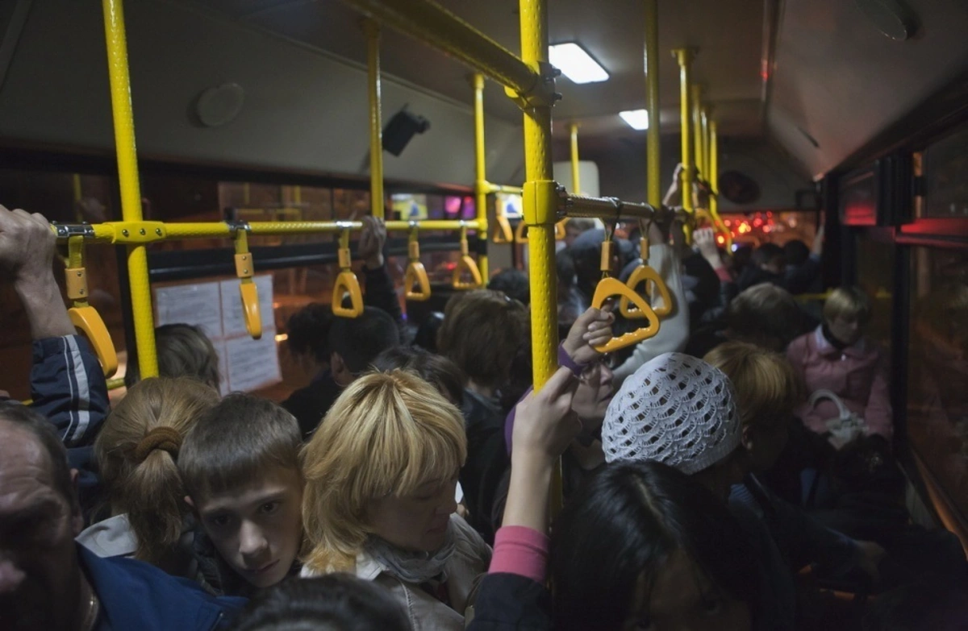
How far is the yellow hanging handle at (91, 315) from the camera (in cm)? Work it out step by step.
Edge pixels: (69, 237), (109, 378)
True span: about 29.4 cm
Span in pixels = sqrt((109 - 69)^2 + (378 - 237)^2) = 147 px
Focal length: about 700 px
Distance = focal length * true span / span in pixels = 700 * 29.4 / 147 = 140.0 cm
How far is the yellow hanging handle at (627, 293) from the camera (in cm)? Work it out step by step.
Edge pixels: (602, 242), (657, 332)
True span: about 22.9 cm
Span in pixels = sqrt((657 - 602)^2 + (332 - 242)^2) = 105 px
Distance = focal length * true span / span in pixels = 700 * 22.9 / 105 = 152.7 cm
